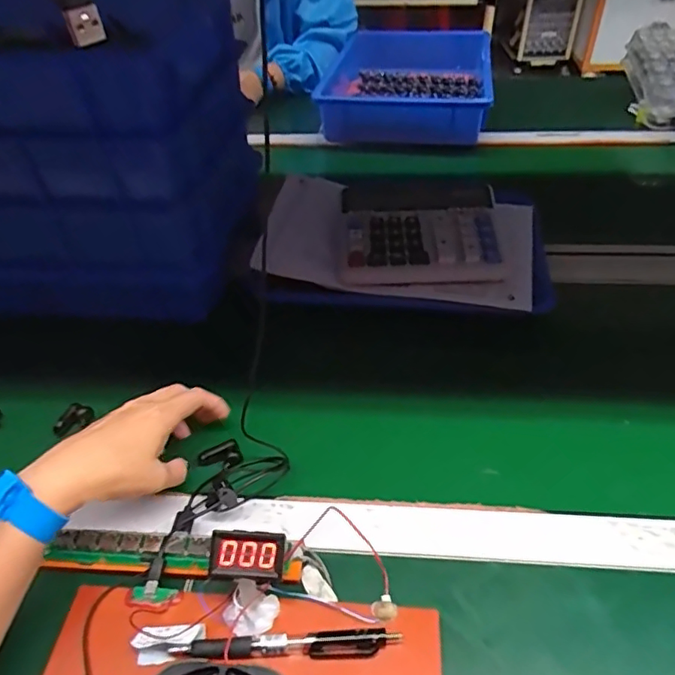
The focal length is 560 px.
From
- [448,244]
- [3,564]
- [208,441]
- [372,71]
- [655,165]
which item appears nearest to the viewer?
[3,564]

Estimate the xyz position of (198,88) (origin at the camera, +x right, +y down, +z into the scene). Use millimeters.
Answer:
(-137, -246, 557)

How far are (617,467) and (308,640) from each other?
0.29 meters

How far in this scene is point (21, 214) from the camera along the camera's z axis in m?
0.55

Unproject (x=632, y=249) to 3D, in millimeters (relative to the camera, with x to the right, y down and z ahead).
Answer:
(354, -106, 677)

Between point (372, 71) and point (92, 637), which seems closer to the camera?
point (92, 637)

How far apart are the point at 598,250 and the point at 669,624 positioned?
1.424 ft

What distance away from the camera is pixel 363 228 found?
2.125 ft

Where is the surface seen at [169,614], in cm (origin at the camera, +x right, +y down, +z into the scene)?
(-11.5, 18.9, 38.6)

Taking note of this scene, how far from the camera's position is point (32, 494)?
36.5 cm

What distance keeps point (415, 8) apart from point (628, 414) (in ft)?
7.62

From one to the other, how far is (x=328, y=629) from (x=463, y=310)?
34.9 cm

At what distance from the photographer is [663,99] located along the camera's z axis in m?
0.88

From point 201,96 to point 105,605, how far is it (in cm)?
44.9

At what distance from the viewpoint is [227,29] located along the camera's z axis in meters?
0.60

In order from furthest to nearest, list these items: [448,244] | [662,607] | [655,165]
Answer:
[655,165] → [448,244] → [662,607]

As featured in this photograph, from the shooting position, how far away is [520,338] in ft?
4.40

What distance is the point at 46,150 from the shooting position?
0.51m

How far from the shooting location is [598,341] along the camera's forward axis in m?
1.33

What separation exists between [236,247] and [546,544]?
18.96 inches

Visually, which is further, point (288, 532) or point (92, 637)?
point (288, 532)

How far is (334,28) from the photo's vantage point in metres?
1.13

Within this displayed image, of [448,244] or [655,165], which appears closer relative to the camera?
[448,244]
